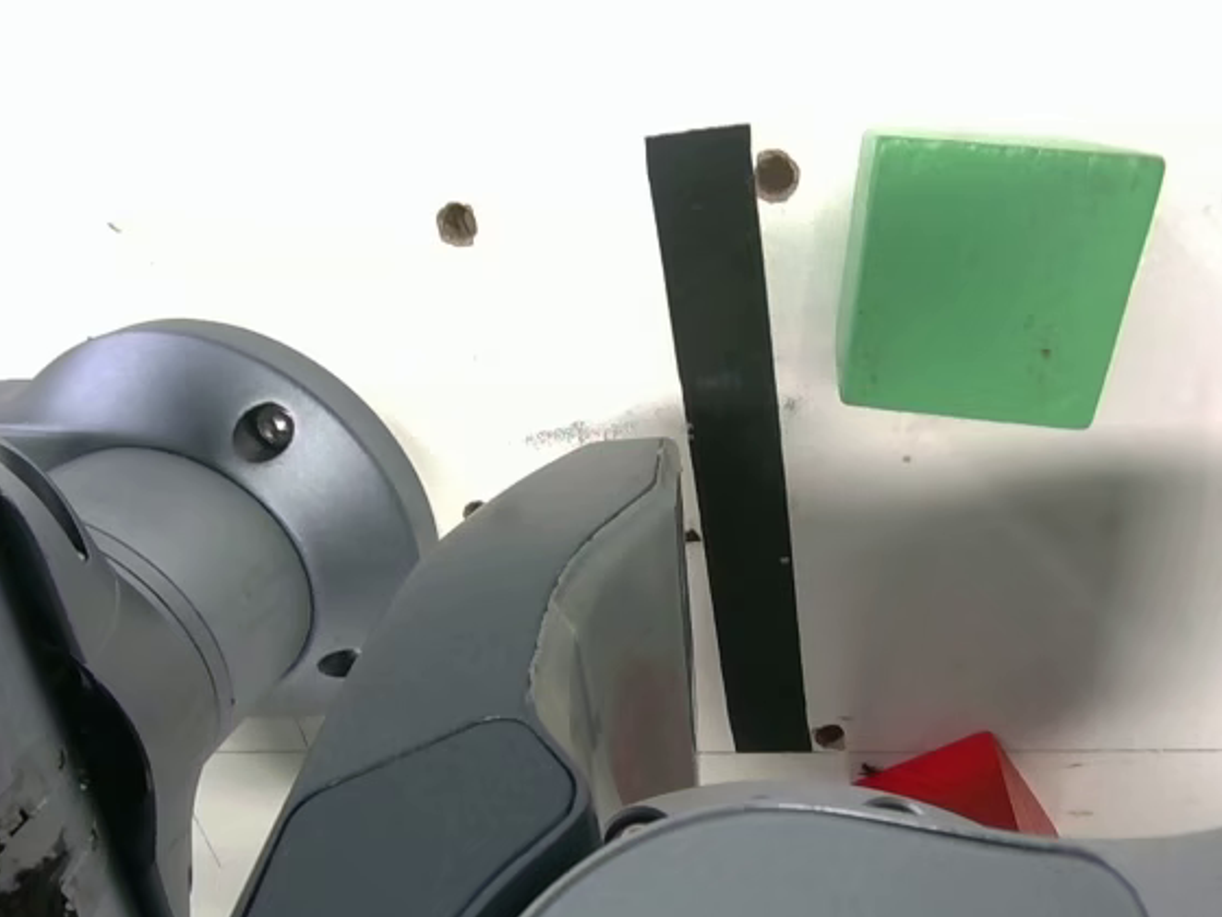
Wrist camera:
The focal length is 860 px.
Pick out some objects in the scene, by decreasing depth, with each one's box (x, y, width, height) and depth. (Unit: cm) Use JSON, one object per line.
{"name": "red pyramid block", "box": [855, 731, 203, 107], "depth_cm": 20.2}
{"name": "green block", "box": [838, 133, 325, 295], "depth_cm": 12.5}

